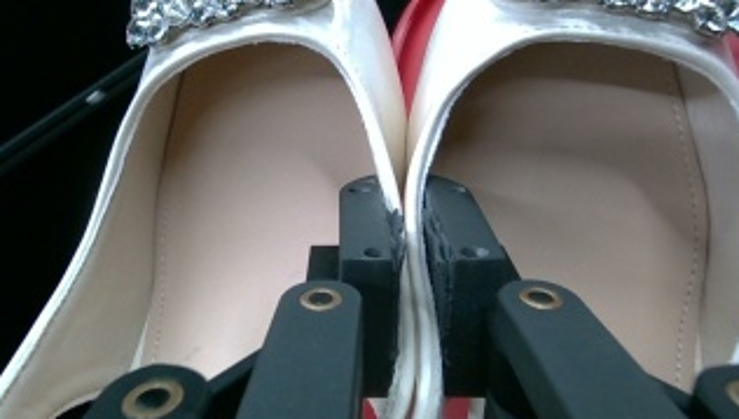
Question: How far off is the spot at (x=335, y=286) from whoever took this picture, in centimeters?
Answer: Its depth is about 7.5cm.

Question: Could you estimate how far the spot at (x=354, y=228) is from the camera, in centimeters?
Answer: It's 8.7cm away.

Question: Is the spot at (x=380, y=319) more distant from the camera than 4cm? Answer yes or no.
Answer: yes

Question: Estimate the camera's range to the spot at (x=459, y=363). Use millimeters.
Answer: The spot at (x=459, y=363) sits about 82mm away.

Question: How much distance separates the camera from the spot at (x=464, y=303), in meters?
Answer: That's 0.080m.

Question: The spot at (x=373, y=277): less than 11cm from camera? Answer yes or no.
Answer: yes

